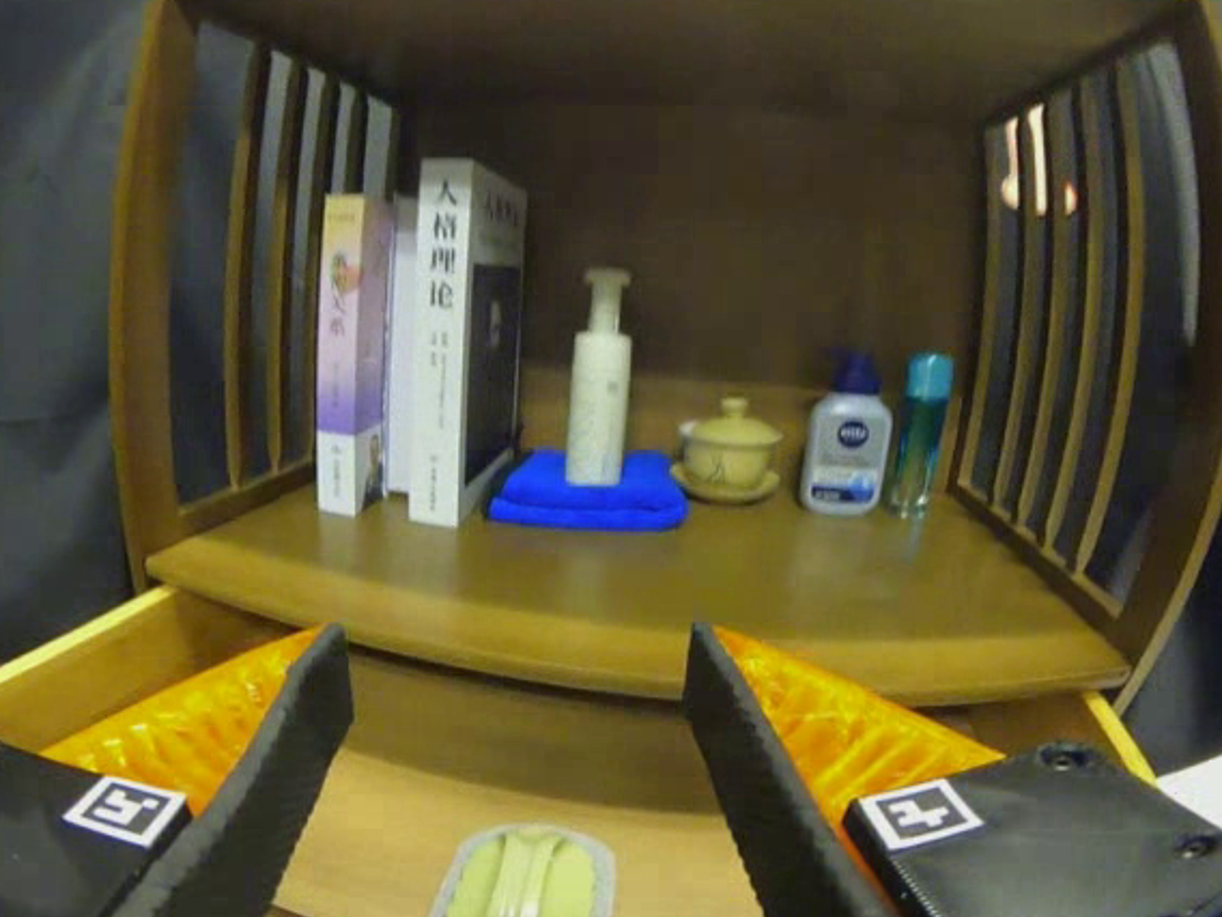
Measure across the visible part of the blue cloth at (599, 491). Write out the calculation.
Real size ~ 12.3 cm
Edge pixels: (500, 489), (683, 493)
Size in the image = sqrt((683 - 500)**2 + (493 - 489)**2) = 183 px
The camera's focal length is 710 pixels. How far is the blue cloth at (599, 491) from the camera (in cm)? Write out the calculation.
Depth = focal length * real size / size in the image = 710 * 12.3 / 183 = 47.7 cm
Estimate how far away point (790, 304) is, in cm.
56.7
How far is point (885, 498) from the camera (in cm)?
49.4
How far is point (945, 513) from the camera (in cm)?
47.7
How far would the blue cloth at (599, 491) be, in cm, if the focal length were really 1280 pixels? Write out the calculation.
Depth = focal length * real size / size in the image = 1280 * 12.3 / 183 = 86.0 cm
